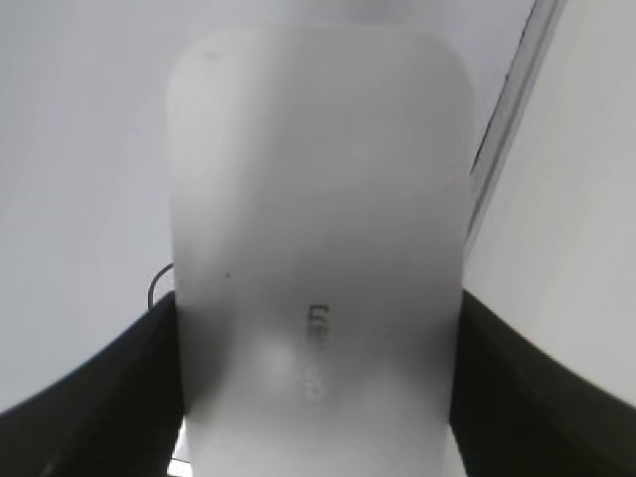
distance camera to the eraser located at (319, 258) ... 10 cm
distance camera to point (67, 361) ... 31 cm
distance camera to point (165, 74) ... 29 cm
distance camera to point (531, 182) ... 32 cm
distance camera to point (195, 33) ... 29 cm
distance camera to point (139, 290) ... 31 cm
